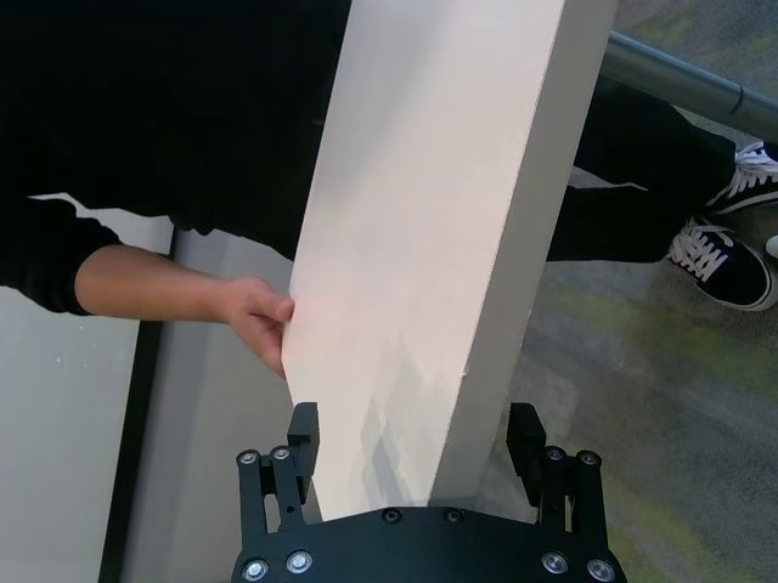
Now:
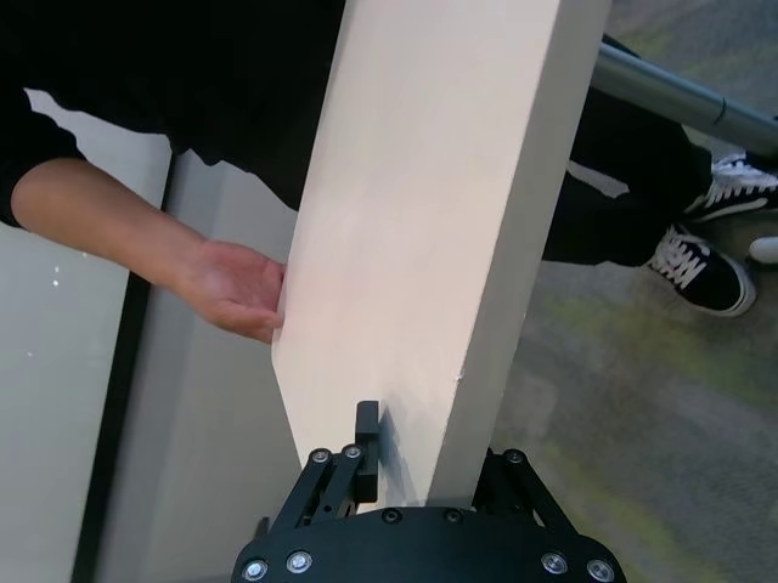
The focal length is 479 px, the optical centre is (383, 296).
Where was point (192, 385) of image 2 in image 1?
[212, 390]
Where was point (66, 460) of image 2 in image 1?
[91, 466]
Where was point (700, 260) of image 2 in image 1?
[722, 252]
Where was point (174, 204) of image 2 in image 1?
hidden
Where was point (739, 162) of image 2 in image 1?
[763, 150]
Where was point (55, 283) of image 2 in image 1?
hidden
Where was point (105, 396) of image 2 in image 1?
[127, 402]
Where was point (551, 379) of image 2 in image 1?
[572, 379]
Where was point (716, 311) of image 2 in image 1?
[741, 305]
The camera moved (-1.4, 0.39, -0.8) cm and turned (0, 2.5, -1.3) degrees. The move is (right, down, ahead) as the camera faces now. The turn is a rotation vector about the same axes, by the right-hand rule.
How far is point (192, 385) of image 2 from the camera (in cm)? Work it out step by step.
Same point in image 1: (212, 390)
Lens distortion: small
Corrected for the turn = (212, 390) rotated by (0, -2.5, 1.3) degrees = (186, 387)
Shift in x = 186 − 192 = -6 px, too small to triangulate
Depth by eye ≈ 131.3 cm
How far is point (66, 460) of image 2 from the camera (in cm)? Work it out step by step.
Same point in image 1: (91, 466)
Lens distortion: small
Corrected for the turn = (91, 466) rotated by (0, -2.5, 1.3) degrees = (58, 464)
Shift in x = 58 − 66 = -8 px, too small to triangulate
Depth by eye ≈ 124.0 cm
